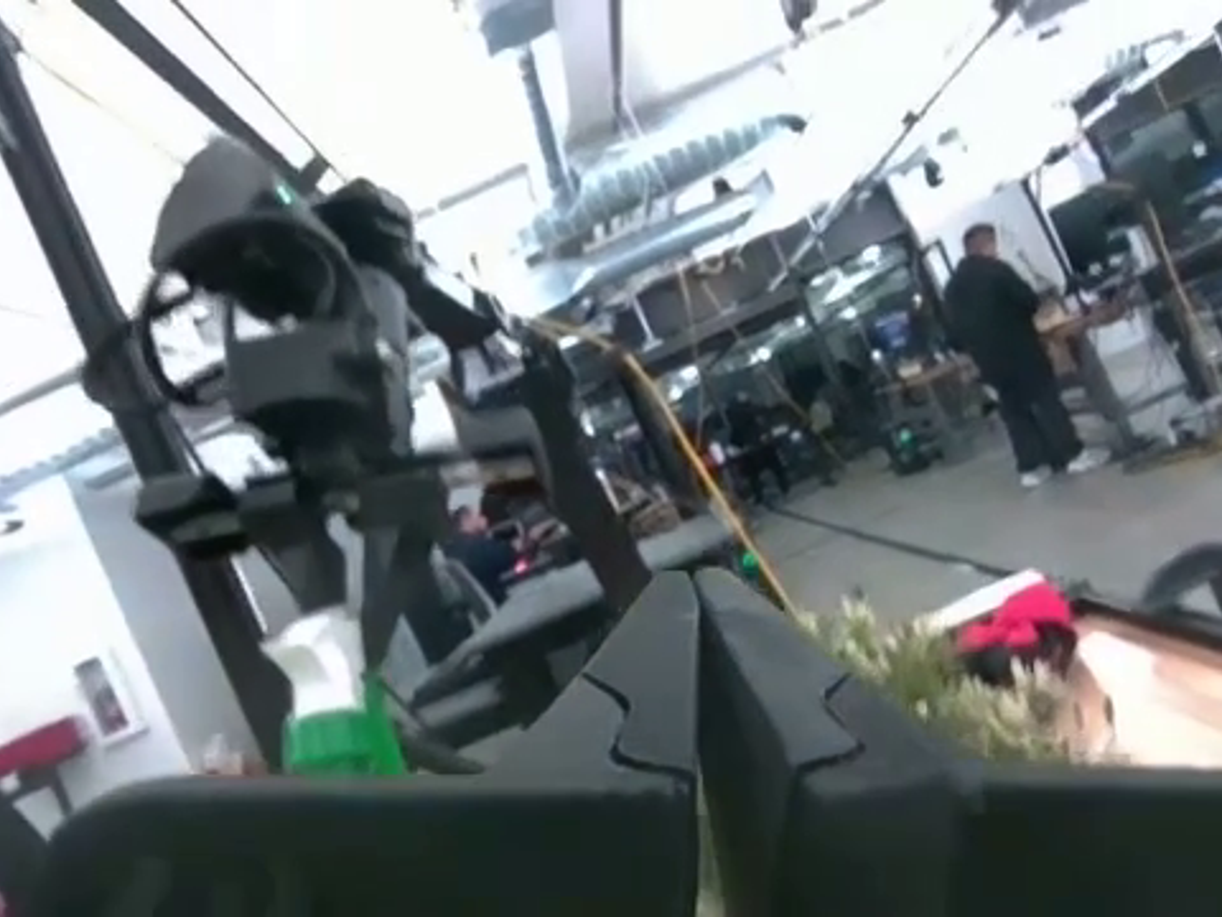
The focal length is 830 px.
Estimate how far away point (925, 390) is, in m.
5.762
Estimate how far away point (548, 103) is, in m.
4.032
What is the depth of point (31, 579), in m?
5.418
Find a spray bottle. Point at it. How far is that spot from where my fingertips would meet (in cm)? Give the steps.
Where the fingertips would meet: pixel (694, 605), depth ≈ 10.9 cm
Spray bottle: pixel (342, 742), depth ≈ 28.5 cm
Forward = object depth − fingertip depth = 28.5 − 10.9 = 17.6 cm
Right of the fingertips ≈ -10.5 cm
Down from the fingertips ≈ 7.8 cm
Total distance = √(forward² + right² + down²) = √(17.6² + (-10.5)² + 7.8²) = 21.9 cm
